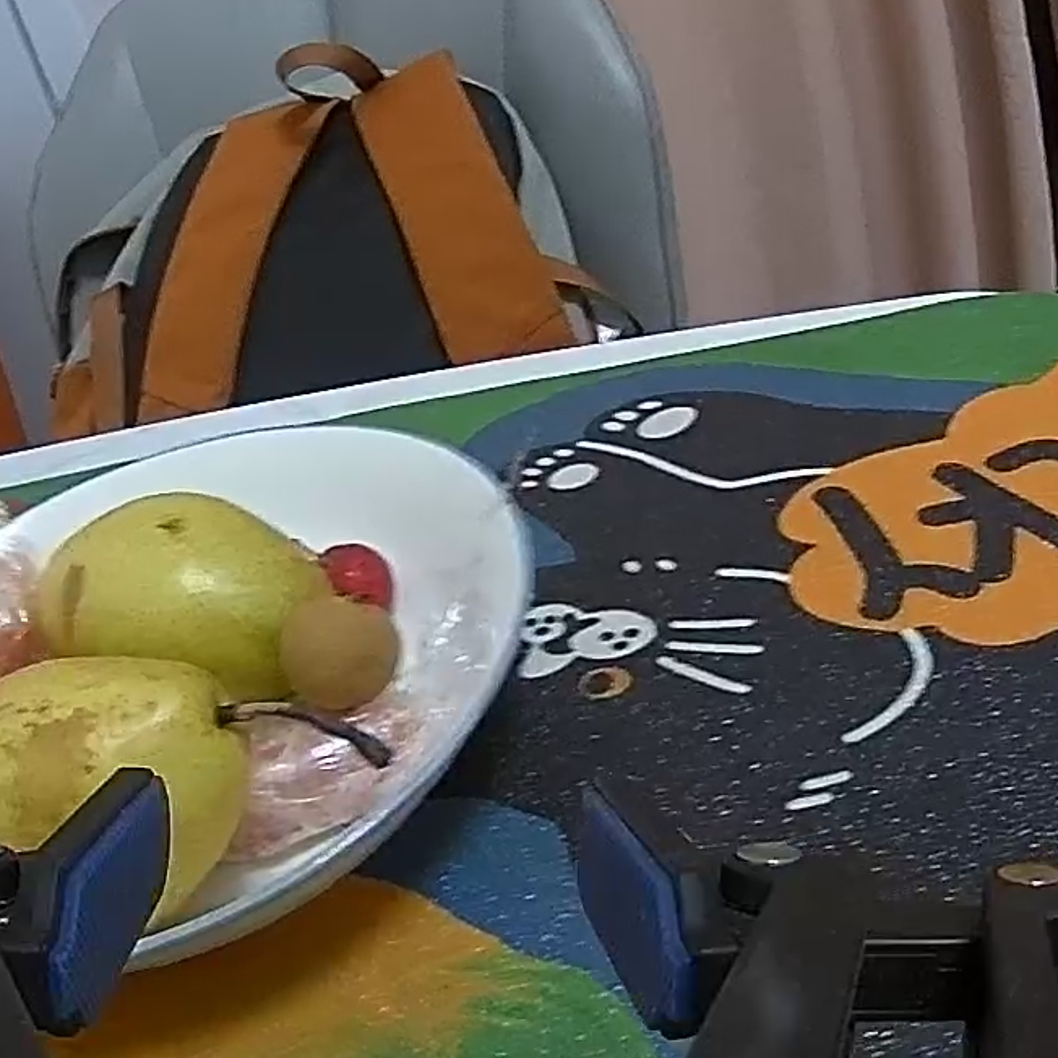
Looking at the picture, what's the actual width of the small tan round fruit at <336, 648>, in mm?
27mm
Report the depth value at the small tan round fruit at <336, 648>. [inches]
10.4in
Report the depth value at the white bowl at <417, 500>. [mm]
332mm
